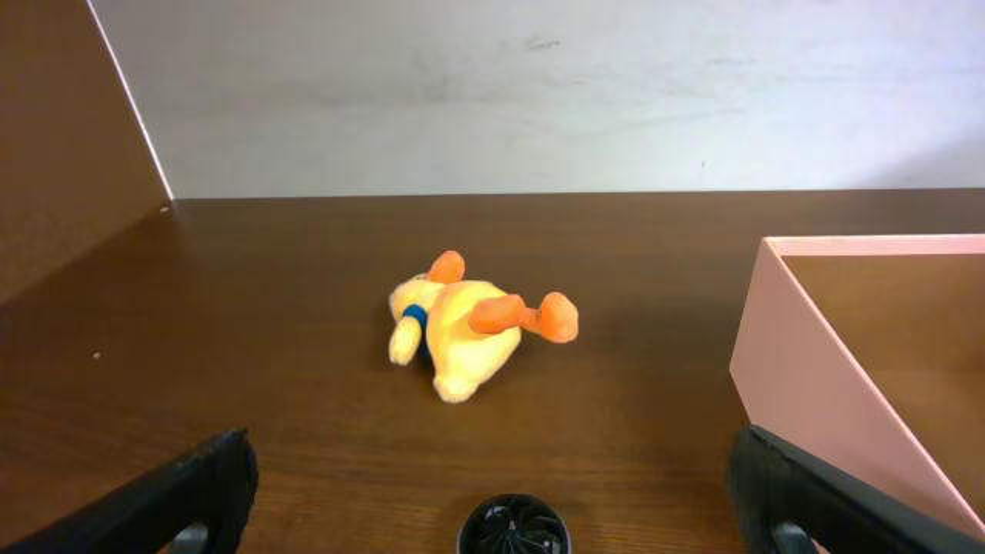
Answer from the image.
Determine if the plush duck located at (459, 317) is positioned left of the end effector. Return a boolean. true
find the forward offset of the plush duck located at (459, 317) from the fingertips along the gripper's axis 20.4 cm
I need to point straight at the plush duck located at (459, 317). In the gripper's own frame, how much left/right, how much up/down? left: 2.2 cm and down: 9.1 cm
